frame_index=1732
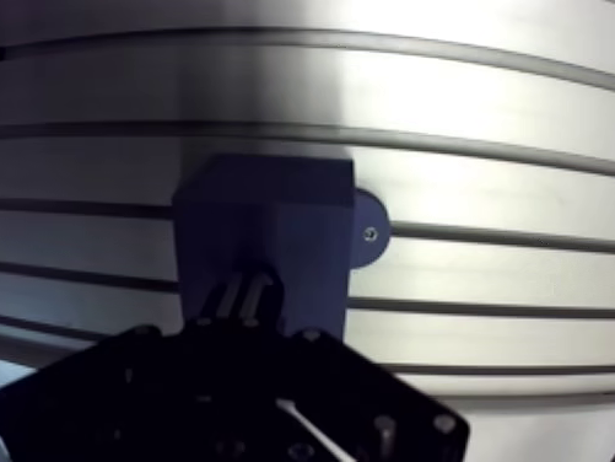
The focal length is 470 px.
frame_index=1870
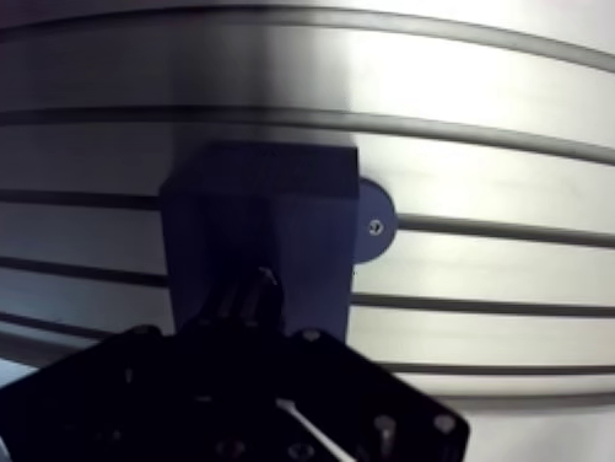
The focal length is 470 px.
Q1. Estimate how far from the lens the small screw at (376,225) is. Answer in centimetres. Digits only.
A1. 23.4

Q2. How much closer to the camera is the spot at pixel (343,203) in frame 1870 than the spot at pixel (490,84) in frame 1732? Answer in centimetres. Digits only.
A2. 5.5

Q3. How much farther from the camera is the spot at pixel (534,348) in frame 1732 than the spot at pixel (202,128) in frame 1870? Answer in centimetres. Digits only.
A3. 5.5

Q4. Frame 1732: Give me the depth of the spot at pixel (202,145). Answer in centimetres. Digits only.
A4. 24.7

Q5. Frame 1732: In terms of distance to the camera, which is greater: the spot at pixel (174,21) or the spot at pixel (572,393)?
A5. spot at pixel (572,393)

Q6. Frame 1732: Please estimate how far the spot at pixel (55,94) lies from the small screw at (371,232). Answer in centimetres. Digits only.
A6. 20.1

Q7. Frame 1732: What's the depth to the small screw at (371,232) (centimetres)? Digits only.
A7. 25.1

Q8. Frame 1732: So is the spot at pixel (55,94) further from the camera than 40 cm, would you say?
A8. No

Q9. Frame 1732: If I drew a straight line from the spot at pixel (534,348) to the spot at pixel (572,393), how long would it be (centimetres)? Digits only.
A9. 6.7

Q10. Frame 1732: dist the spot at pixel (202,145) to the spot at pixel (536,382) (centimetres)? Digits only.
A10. 27.4

